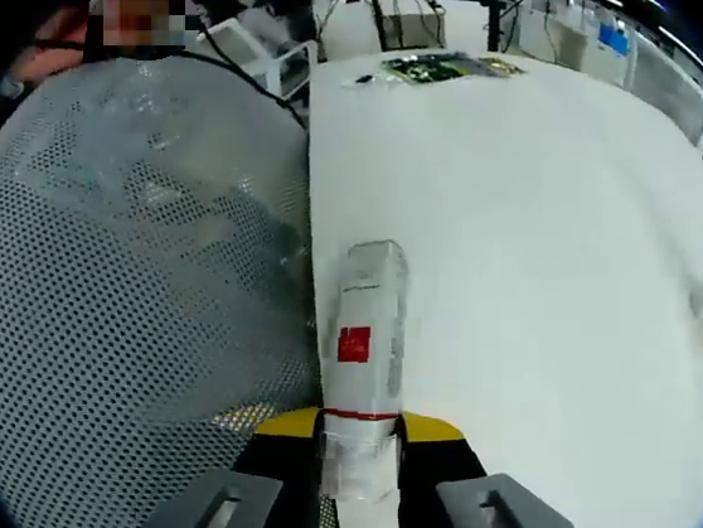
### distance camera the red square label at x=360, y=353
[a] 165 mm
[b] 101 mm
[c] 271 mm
b

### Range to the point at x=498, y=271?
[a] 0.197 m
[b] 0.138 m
b

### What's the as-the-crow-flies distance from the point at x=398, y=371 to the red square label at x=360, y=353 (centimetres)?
2.0 cm

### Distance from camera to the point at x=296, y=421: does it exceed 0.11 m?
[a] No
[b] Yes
a

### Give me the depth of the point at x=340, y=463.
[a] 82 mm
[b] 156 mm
a

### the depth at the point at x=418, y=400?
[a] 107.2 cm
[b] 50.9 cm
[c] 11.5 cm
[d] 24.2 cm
c

